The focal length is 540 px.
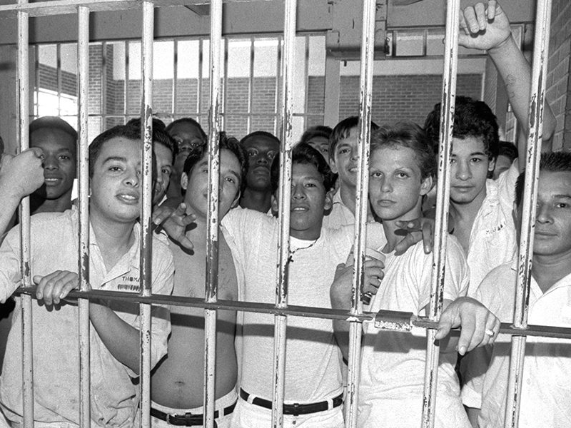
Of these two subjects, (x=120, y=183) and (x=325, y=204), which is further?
(x=325, y=204)

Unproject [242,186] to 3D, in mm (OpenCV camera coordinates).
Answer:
(-195, -124, 2454)

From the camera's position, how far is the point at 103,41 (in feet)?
16.5

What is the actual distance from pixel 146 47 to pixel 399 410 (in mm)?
1084

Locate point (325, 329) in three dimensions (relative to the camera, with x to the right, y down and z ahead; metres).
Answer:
(0.13, 0.38, 1.79)

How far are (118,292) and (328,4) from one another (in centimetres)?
385

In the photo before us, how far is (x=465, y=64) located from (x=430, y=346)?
1053 cm

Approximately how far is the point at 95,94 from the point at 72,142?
31.4 feet

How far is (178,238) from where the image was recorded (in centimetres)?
166

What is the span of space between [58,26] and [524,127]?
4.82 metres

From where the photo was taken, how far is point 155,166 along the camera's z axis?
1.82 m

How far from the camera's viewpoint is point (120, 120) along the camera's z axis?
32.0 ft

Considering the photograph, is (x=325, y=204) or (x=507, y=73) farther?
(x=325, y=204)

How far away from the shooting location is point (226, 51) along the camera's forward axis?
17.0 feet

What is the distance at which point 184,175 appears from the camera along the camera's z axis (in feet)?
7.01

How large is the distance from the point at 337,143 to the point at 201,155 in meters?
0.75

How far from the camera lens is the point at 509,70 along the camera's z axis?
4.62 feet

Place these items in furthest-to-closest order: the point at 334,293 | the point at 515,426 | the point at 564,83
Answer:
the point at 564,83 → the point at 334,293 → the point at 515,426

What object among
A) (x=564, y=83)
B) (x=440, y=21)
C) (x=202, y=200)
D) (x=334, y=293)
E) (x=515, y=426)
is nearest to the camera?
(x=515, y=426)

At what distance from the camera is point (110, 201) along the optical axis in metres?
1.58

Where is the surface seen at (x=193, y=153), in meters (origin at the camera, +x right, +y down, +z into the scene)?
(-0.35, -0.24, 2.10)

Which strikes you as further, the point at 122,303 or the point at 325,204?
the point at 325,204

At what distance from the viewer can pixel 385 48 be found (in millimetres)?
4512
